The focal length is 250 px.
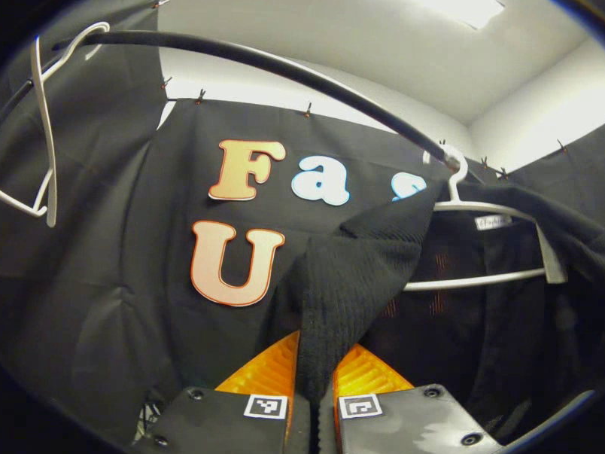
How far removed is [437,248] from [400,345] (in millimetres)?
111

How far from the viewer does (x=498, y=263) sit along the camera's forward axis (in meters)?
0.190

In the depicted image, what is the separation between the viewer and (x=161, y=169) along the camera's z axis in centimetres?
82.6

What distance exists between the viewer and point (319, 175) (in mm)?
895

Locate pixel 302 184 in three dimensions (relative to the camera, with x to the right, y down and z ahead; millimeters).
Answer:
(-2, -181, 881)

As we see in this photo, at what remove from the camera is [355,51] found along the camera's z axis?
1151 millimetres

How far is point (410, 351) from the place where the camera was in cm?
17.3

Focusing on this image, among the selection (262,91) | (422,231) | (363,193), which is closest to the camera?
(422,231)

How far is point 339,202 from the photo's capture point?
34.53 inches

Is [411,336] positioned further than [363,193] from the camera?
No

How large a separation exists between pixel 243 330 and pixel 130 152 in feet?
2.803

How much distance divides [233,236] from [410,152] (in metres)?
0.880

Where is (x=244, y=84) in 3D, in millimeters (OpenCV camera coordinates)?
(-334, -881, 1084)

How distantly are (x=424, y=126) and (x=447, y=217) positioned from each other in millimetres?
1562

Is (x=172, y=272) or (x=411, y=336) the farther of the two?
(x=172, y=272)

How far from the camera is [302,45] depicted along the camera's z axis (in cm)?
114.6

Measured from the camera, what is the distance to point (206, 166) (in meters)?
0.862

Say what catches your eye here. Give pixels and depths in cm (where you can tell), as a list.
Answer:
- black knit garment [361, 275]
- black rail [285, 72]: 15.9 cm
- empty white hanger [47, 135]
